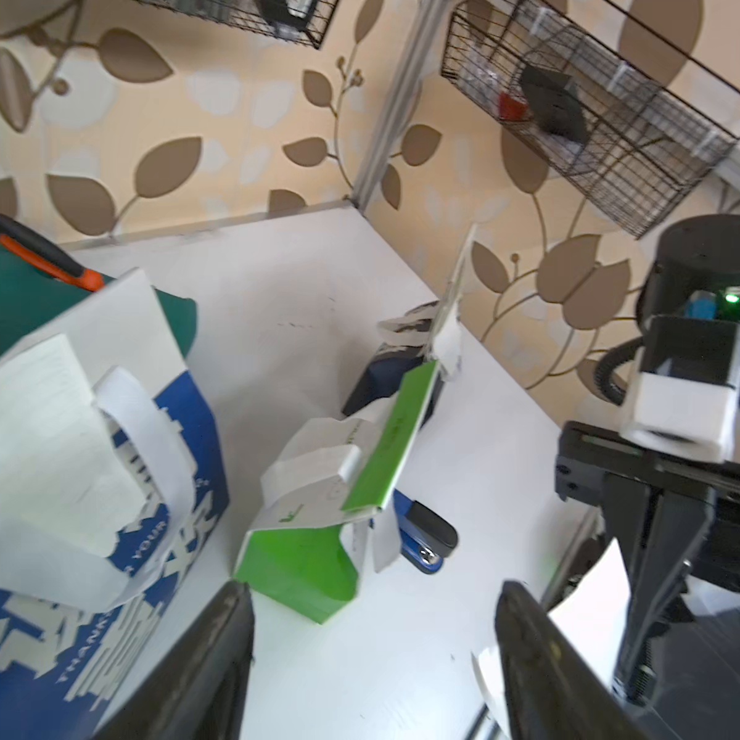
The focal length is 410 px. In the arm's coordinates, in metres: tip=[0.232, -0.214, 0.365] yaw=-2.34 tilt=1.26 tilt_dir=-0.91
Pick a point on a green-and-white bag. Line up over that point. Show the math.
Green-and-white bag: pixel (316, 550)
Going straight down, the gripper lands at: (206, 735)
Gap right in the image: about 0.043 m
Gap up in the image: about 0.097 m
Image right, in the arm's axes = (cos(yaw), sin(yaw)) = (cos(-2.34), sin(-2.34)) = (-0.696, -0.718)
Image up, in the arm's axes = (-sin(yaw), cos(yaw)) = (0.718, -0.696)
Move = gap right * image right + gap up * image up = 0.043 * (-0.696, -0.718) + 0.097 * (0.718, -0.696) = (0.040, -0.098) m
Goal = tip + move = (0.232, -0.214) + (0.040, -0.098) = (0.272, -0.312) m
Length of the move = sqrt(0.040^2 + (-0.098)^2) = 0.106 m
Lined up to begin with (within 0.02 m)? 0.106 >= 0.02, so no
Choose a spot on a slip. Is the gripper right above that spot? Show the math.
Slip: pixel (41, 435)
Going straight down, the gripper lands at: (206, 735)
Gap right in the image: about -0.128 m
Gap up in the image: about 0.090 m
Image right, in the arm's axes = (cos(yaw), sin(yaw)) = (cos(-2.34), sin(-2.34)) = (-0.696, -0.718)
Image up, in the arm's axes = (-sin(yaw), cos(yaw)) = (0.718, -0.696)
Move = gap right * image right + gap up * image up = -0.128 * (-0.696, -0.718) + 0.090 * (0.718, -0.696) = (0.154, 0.029) m
Goal = tip + move = (0.232, -0.214) + (0.154, 0.029) = (0.386, -0.185) m
Length of the move = sqrt(0.154^2 + 0.029^2) = 0.157 m
Lined up (within 0.02 m)? 0.157 >= 0.02, so no
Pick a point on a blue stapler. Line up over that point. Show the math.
Blue stapler: pixel (426, 538)
Going straight down, the gripper lands at: (206, 735)
Gap right in the image: about 0.187 m
Gap up in the image: about 0.160 m
Image right, in the arm's axes = (cos(yaw), sin(yaw)) = (cos(-2.34), sin(-2.34)) = (-0.696, -0.718)
Image up, in the arm's axes = (-sin(yaw), cos(yaw)) = (0.718, -0.696)
Move = gap right * image right + gap up * image up = 0.187 * (-0.696, -0.718) + 0.160 * (0.718, -0.696) = (-0.015, -0.246) m
Goal = tip + move = (0.232, -0.214) + (-0.015, -0.246) = (0.217, -0.460) m
Length of the move = sqrt((-0.015)^2 + (-0.246)^2) = 0.246 m
Lined up to begin with (within 0.02 m)? 0.246 >= 0.02, so no
